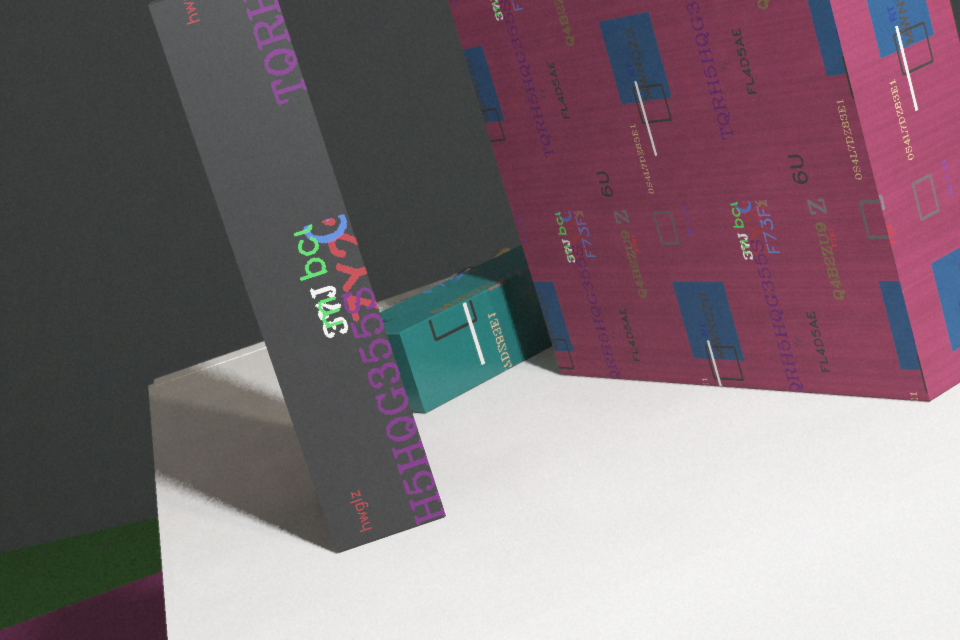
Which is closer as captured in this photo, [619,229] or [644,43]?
[644,43]

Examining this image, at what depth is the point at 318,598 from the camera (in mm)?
528

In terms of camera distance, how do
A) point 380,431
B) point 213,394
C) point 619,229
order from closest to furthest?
point 380,431, point 619,229, point 213,394

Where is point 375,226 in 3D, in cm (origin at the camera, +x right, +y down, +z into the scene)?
(-24.3, -21.7, 384.4)

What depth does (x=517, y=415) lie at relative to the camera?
2.144ft

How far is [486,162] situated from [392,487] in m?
3.22

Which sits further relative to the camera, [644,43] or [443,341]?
[443,341]

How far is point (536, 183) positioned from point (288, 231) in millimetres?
144

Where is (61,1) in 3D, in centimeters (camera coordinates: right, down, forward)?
(-96.9, -73.8, 383.2)

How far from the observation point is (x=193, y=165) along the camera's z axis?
3887 millimetres

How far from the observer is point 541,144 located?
640 millimetres

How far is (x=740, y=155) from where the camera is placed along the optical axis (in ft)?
1.83

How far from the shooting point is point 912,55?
0.52 meters

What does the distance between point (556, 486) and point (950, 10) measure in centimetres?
20.3

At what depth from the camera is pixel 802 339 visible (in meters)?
0.57

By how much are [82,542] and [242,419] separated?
3.54 metres

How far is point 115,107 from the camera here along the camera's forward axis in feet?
12.74
